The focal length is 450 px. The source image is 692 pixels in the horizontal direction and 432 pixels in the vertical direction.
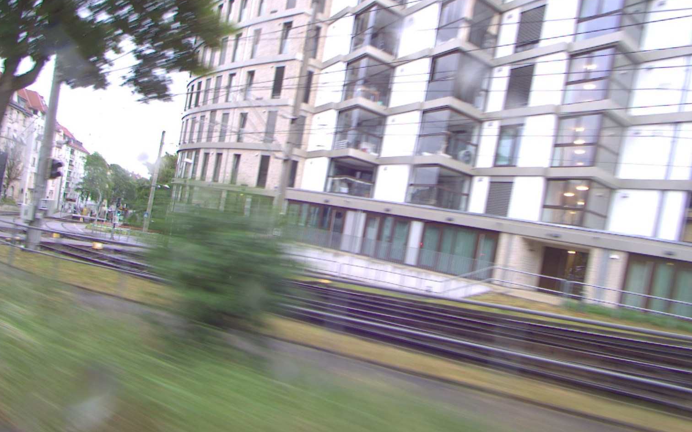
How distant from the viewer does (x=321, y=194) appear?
2712 centimetres

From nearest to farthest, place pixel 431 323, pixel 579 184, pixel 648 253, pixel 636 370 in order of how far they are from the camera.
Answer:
pixel 636 370 → pixel 431 323 → pixel 648 253 → pixel 579 184

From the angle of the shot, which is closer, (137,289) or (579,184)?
(137,289)

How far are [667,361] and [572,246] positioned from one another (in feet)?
39.1

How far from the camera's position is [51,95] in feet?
44.4

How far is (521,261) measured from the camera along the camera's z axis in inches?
821

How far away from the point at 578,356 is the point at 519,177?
14.7 meters

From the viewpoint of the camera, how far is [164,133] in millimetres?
54213

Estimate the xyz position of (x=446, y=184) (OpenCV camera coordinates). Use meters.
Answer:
(5.93, -1.79, 26.63)

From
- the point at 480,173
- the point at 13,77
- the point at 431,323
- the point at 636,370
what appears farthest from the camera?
the point at 480,173

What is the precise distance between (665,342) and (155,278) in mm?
13726

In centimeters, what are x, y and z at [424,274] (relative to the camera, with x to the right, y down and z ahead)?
(362, 259, 2068)

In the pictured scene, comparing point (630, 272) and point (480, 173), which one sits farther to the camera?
point (480, 173)

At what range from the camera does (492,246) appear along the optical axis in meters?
21.7

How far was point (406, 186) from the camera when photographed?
25051 millimetres

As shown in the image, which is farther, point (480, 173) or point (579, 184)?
point (480, 173)

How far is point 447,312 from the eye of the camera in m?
12.8

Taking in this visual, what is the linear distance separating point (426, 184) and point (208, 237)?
21.2m

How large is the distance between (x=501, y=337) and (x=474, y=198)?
1569 centimetres

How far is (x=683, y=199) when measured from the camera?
61.7 feet

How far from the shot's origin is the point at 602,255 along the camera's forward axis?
1911 cm

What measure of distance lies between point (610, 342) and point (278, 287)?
1084 cm

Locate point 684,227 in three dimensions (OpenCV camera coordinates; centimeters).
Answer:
(1438, 47, 1885)
